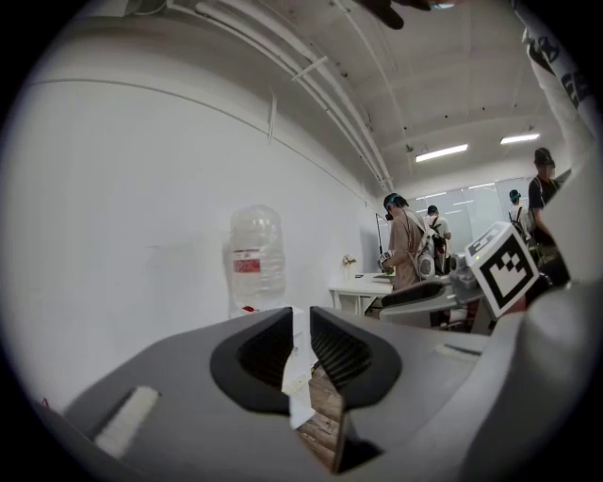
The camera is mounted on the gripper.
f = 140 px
What's the distance from my viewpoint to the point at (368,136)? (Unit: feet) Answer in a sentence.
Along the camera's viewing axis, the point at (368,136) is 5.6 feet out.
Depth estimate for the point at (409,200), please. (Unit: feet) Answer in a sentence.
Seen from the camera, the point at (409,200) lies at a depth of 10.9 feet.
In this picture, how far from the camera is the point at (180,170)? (Unit: feet) Tell me briefly.
The point at (180,170) is at a depth of 1.8 feet.
Find the distance between the point at (383,211) and the camera. (Unit: feet) Answer in a sentence.
The point at (383,211) lies at roughly 12.4 feet from the camera.
Depth-wise, the point at (339,183) or the point at (256,176): which comes first? Answer in a sentence.
Of the point at (339,183) and the point at (256,176), the camera is closer to the point at (256,176).
How far does the camera sit from the point at (268,164)? (Unit: feet) Answer in a sentence.
The point at (268,164) appears at a camera distance of 3.3 feet.
